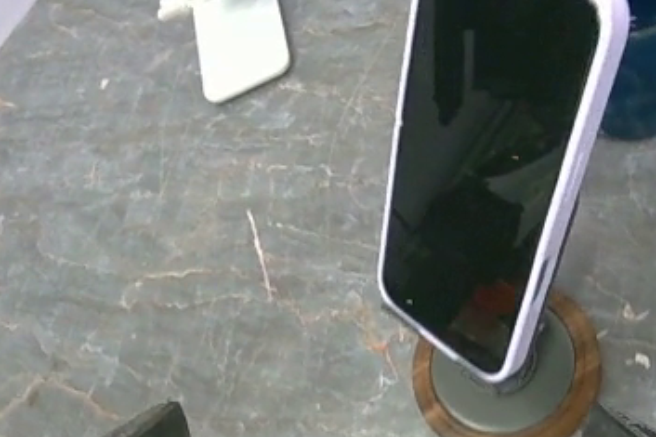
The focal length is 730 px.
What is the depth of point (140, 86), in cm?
54.3
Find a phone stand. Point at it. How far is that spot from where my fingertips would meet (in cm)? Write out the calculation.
Where the fingertips would meet: at (383, 423), depth: about 14.9 cm
Phone stand: at (521, 417), depth: about 34.1 cm
Ahead = object depth - fingertip depth = 34.1 - 14.9 = 19.2 cm
Right of the fingertips: about 6.2 cm
Down from the fingertips: about 2.4 cm
Distance = sqrt(ahead^2 + right^2 + down^2) = sqrt(19.2^2 + 6.2^2 + 2.4^2) = 20.3 cm
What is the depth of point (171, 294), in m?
0.456
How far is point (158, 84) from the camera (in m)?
0.536
